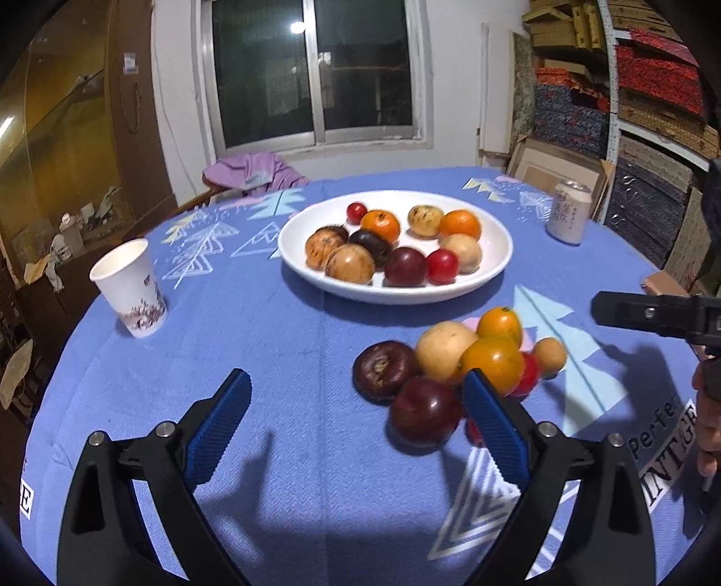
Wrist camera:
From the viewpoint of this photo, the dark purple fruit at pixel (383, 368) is 167 millimetres away.
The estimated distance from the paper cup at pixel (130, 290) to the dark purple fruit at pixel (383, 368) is 234 millimetres.
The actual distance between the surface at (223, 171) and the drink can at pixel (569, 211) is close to 1128 millimetres.
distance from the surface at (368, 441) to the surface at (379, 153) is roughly 1395 millimetres
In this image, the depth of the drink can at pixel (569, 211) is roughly 297 millimetres.
